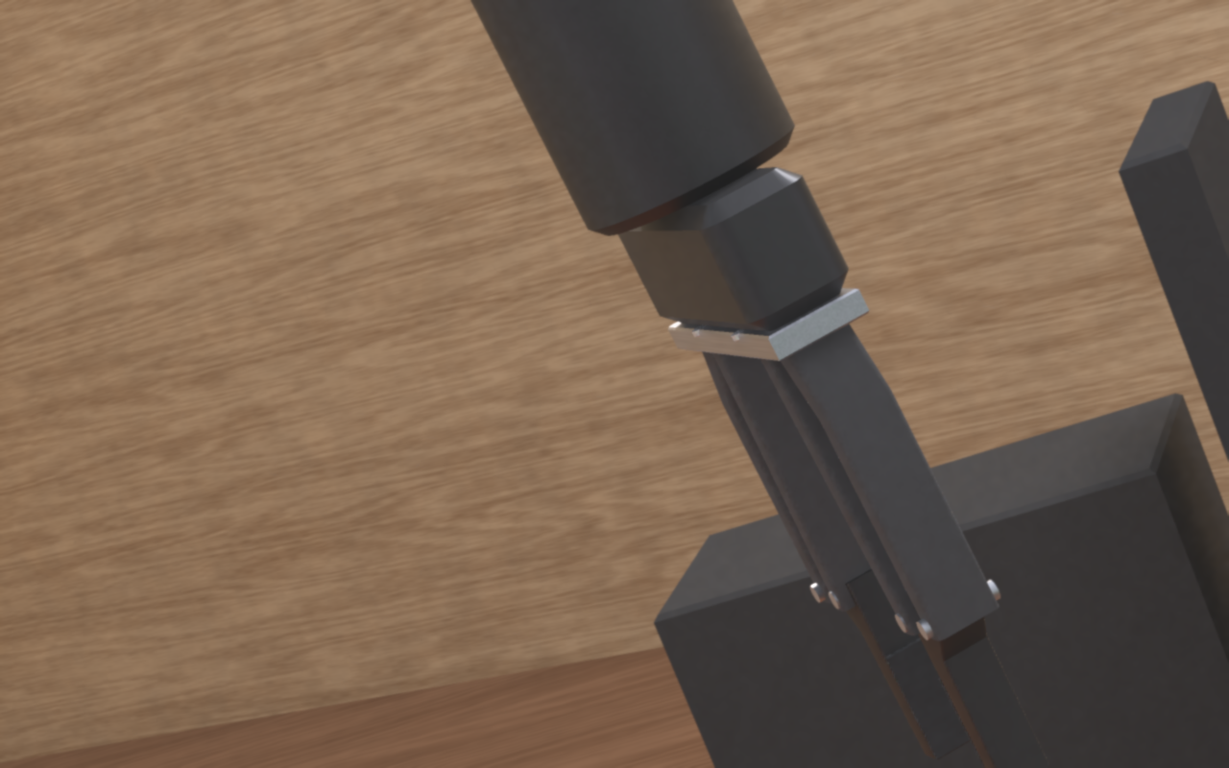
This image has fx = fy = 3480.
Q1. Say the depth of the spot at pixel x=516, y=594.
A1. 3.90 m

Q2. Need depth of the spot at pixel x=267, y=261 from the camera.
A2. 3.89 m

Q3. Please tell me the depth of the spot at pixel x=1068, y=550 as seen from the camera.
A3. 2.47 m

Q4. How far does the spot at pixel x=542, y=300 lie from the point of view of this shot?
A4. 3.71 m

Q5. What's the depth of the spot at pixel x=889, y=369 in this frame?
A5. 3.51 m

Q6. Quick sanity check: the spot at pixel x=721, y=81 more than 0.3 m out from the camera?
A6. yes

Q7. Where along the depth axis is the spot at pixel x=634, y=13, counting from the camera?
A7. 0.75 m

